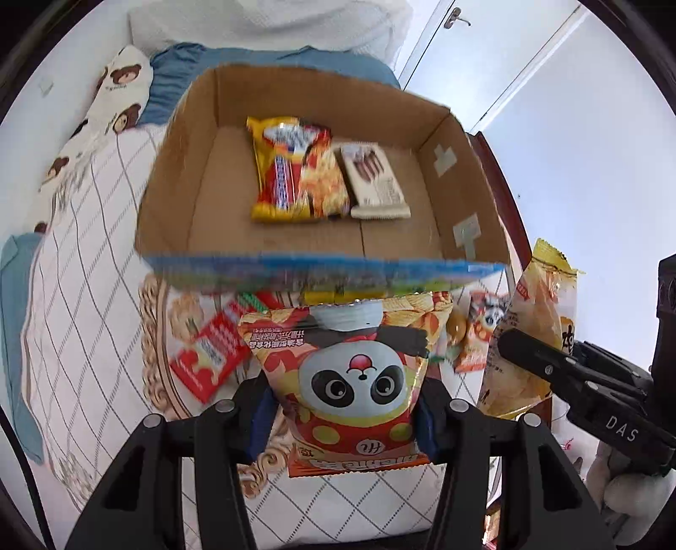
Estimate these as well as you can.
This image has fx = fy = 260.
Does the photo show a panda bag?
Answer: yep
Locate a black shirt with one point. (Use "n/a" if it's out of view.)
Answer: n/a
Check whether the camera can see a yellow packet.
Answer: yep
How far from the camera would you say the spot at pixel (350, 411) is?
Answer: The spot at pixel (350, 411) sits about 83 mm away.
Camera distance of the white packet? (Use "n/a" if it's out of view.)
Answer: Around 312 mm.
